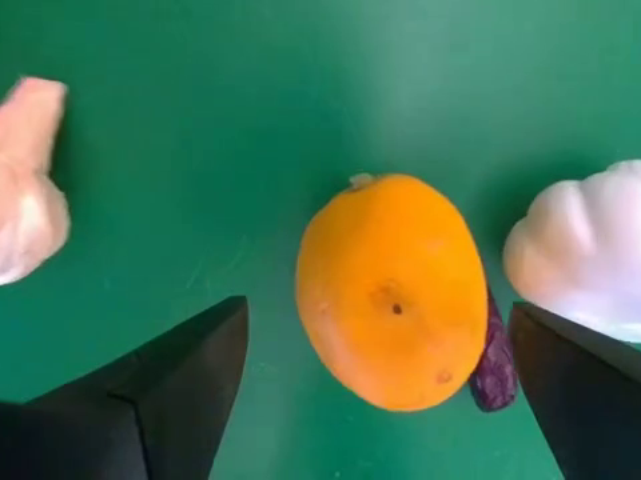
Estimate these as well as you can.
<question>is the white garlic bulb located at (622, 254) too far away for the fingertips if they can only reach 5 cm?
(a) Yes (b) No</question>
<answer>(a) Yes</answer>
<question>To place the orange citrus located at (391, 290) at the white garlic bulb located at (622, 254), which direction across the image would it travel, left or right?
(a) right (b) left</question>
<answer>(a) right</answer>
